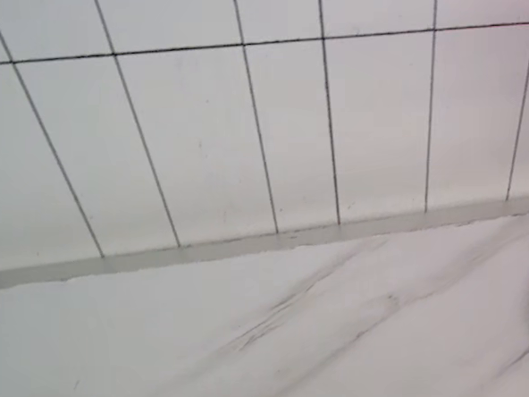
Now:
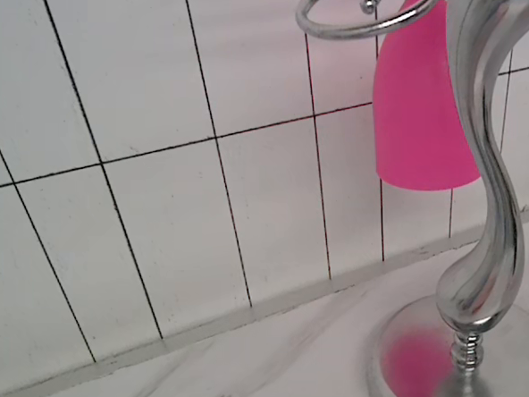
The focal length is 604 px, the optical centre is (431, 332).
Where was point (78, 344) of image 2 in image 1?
[266, 213]
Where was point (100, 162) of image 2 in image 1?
[322, 37]
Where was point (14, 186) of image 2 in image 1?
[243, 47]
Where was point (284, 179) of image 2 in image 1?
[491, 87]
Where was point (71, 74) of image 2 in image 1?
out of view
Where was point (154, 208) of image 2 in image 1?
[360, 94]
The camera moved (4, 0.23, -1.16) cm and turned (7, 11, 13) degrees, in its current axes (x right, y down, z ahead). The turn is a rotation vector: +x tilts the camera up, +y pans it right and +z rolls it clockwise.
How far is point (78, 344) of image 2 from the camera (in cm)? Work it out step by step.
Match in image 1: (266, 213)
Lens distortion: small, but non-square pixels can throw off triangulation
Estimated depth ≈ 45.4 cm
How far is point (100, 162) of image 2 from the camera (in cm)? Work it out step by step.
Match in image 1: (322, 37)
Lens distortion: small, but non-square pixels can throw off triangulation
Estimated depth ≈ 39.6 cm
